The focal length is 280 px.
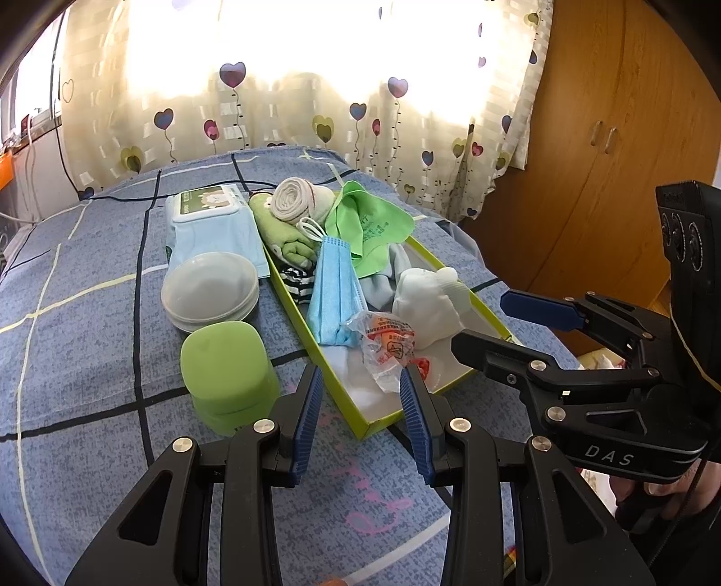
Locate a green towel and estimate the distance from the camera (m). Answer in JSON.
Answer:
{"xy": [284, 239], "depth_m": 0.225}

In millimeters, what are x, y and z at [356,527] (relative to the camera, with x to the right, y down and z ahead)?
(-1, 132, 123)

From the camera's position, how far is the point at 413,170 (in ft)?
2.570

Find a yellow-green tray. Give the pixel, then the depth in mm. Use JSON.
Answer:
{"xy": [297, 318], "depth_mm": 200}

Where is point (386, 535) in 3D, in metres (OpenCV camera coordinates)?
(0.017, 0.138, 0.121)

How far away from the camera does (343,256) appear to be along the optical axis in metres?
0.214

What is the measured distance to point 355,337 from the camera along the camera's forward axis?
201 millimetres

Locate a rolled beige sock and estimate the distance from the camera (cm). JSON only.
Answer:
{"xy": [289, 203], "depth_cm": 23.9}

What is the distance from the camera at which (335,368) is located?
0.642 feet

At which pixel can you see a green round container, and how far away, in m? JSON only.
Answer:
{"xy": [225, 361], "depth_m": 0.127}

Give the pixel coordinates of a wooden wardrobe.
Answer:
(609, 158)

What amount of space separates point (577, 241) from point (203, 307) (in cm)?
99.3

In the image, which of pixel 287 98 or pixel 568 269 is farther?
pixel 568 269

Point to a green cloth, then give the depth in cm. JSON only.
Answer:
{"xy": [365, 226], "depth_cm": 26.7}

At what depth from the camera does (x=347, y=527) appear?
0.402 feet

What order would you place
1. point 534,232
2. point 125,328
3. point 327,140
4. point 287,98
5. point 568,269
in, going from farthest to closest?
1. point 534,232
2. point 568,269
3. point 327,140
4. point 287,98
5. point 125,328

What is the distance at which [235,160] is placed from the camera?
1.576 feet

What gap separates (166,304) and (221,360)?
6.1 cm

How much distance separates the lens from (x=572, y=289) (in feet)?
2.434

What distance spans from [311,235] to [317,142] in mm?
536

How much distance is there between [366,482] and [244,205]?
0.822ft

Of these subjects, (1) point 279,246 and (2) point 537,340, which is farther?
(2) point 537,340

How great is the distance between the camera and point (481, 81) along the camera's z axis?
1.978 feet
